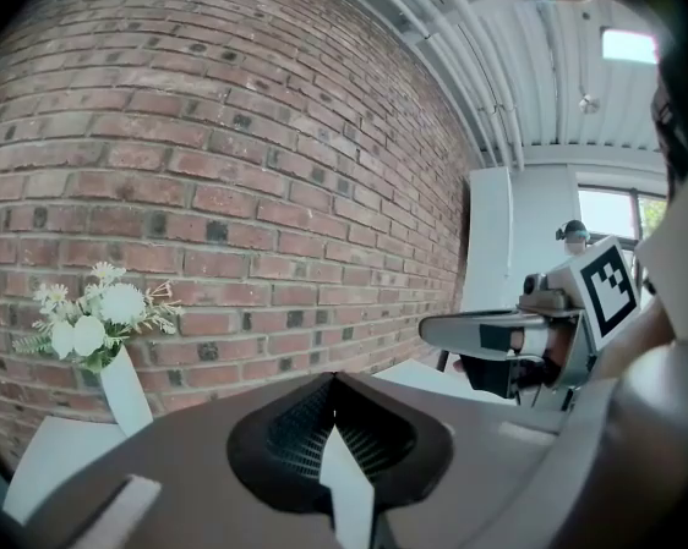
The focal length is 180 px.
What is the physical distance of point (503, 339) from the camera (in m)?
0.107

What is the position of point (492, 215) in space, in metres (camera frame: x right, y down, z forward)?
(0.946, -0.385, 0.983)

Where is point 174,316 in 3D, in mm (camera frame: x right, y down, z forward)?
(-301, 70, 251)

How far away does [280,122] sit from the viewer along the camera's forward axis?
0.338m

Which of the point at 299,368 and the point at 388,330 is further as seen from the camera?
the point at 388,330

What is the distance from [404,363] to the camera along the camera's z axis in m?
0.722

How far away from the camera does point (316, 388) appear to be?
0.281 ft

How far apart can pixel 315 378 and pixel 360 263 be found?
45.4cm

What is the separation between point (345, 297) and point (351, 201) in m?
0.269

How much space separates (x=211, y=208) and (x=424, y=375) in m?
0.828

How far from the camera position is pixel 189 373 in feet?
0.870

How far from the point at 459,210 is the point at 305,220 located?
1.157 m

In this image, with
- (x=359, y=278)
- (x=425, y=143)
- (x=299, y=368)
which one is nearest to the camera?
(x=299, y=368)

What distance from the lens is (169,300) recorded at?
24.5cm

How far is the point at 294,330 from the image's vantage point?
16.39 inches

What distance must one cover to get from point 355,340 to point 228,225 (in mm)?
468

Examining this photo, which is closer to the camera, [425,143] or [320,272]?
[320,272]

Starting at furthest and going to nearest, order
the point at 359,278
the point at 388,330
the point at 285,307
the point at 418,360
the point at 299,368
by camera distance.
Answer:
the point at 418,360 → the point at 388,330 → the point at 359,278 → the point at 299,368 → the point at 285,307

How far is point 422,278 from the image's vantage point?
0.810 metres

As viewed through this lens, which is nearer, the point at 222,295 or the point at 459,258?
the point at 222,295

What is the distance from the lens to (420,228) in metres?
0.755

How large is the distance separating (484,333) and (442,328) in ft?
0.116

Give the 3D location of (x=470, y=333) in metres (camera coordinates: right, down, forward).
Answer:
(0.101, 0.045, 0.126)
